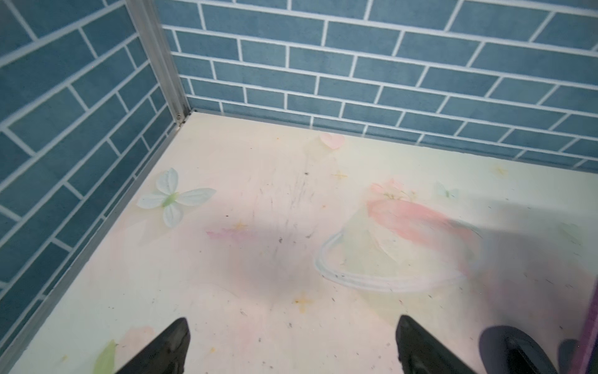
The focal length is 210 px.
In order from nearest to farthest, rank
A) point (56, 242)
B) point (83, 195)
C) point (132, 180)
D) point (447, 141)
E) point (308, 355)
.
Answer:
point (308, 355) → point (56, 242) → point (83, 195) → point (132, 180) → point (447, 141)

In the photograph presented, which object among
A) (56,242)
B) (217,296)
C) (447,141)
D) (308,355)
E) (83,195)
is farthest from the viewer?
(447,141)

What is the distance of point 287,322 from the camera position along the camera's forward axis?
254 millimetres

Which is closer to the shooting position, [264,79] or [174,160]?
[174,160]

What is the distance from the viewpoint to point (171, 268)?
0.284 meters

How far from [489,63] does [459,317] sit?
388mm

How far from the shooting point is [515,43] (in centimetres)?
33.3

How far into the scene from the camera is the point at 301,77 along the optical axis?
42.5 centimetres

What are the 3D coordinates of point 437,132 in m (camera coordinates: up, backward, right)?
(0.148, -0.462, 0.324)

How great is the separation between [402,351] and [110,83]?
487 millimetres

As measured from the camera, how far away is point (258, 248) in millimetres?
305

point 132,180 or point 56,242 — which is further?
point 132,180

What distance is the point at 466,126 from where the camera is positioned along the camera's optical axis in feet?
1.445

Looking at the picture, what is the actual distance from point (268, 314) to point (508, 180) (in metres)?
0.505

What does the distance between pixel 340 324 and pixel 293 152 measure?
0.951ft

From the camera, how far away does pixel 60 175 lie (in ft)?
0.954

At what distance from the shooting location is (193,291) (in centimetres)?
26.9

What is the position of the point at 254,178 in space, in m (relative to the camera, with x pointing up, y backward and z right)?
(0.044, -0.379, -0.067)

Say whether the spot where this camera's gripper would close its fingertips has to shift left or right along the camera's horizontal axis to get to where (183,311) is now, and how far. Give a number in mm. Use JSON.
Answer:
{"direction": "left", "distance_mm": 130}

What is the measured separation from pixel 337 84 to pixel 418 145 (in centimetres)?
23.6

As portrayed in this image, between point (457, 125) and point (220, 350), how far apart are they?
1.874ft

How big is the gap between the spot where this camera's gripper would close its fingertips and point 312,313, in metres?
0.185

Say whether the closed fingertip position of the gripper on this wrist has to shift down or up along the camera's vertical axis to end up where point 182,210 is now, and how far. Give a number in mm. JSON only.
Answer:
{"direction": "up", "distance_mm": 41}

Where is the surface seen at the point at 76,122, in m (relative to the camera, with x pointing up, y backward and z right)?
(0.112, -0.301, -0.307)

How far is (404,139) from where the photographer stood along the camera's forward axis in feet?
1.598

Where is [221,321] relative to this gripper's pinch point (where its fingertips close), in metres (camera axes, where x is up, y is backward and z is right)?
(-0.080, -0.157, -0.082)

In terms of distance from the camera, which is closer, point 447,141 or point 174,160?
point 174,160
